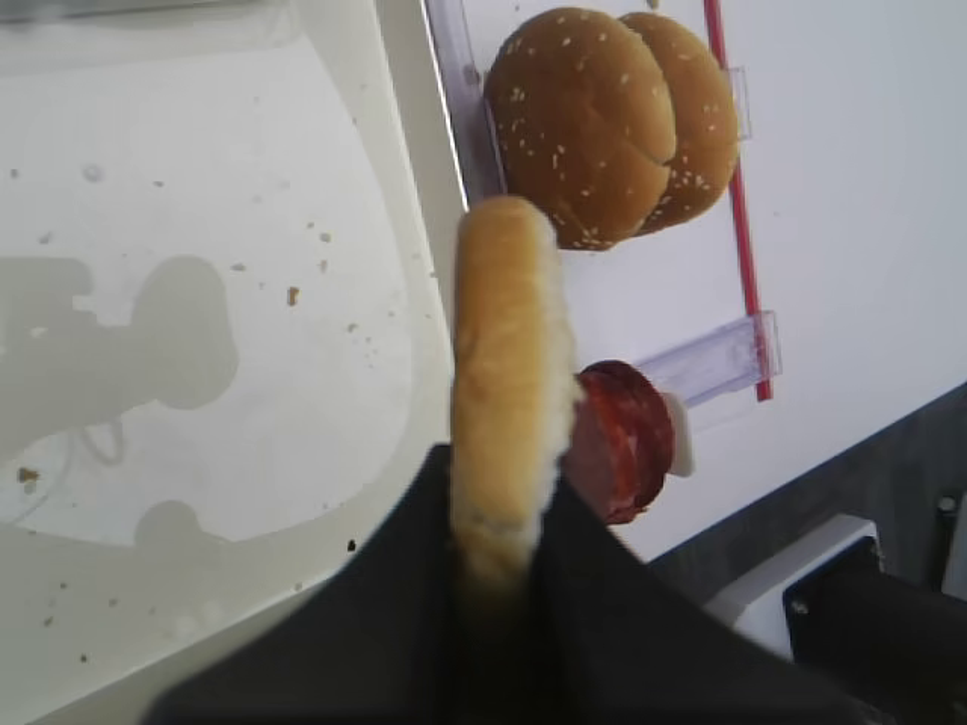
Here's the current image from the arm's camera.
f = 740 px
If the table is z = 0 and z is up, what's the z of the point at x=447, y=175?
Around 0.8 inches.

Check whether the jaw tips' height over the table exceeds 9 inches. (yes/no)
No.

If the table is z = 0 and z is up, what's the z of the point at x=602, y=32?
Around 3.1 inches.

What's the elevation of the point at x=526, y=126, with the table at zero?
Around 2.1 inches.

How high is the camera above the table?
Around 11.2 inches.

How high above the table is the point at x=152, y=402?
Around 0.0 inches.

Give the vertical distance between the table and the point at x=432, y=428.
Around 0.0 inches.

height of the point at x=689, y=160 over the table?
Around 3.5 inches.

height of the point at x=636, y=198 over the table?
Around 3.3 inches.

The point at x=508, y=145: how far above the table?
Around 1.6 inches.

